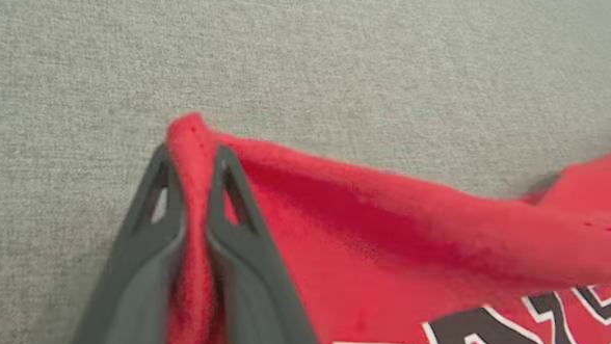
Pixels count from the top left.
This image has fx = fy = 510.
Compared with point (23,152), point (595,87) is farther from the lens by 9.1 inches.
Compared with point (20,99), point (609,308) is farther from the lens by 4.3 inches.
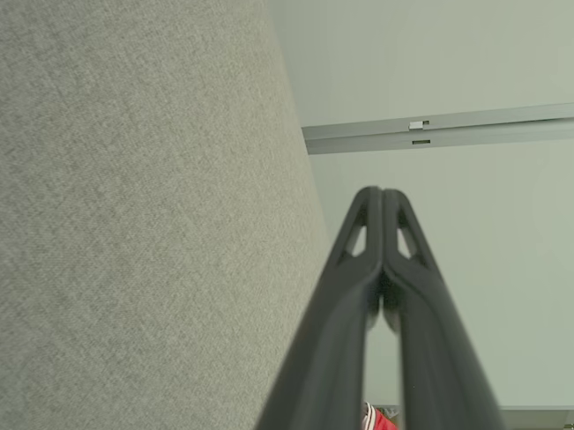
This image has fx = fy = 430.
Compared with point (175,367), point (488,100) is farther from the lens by 17.6 inches.
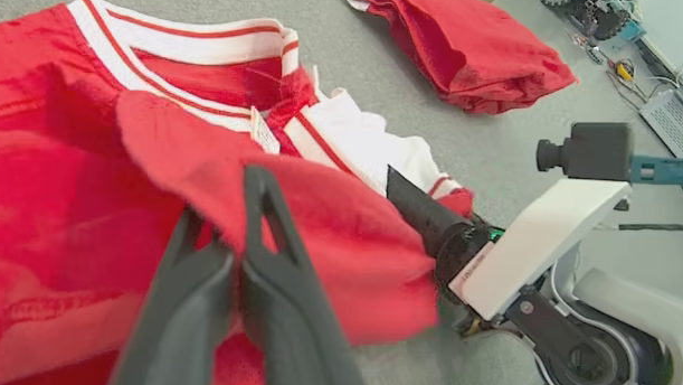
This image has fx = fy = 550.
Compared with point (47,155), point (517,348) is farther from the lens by 8.7 inches.
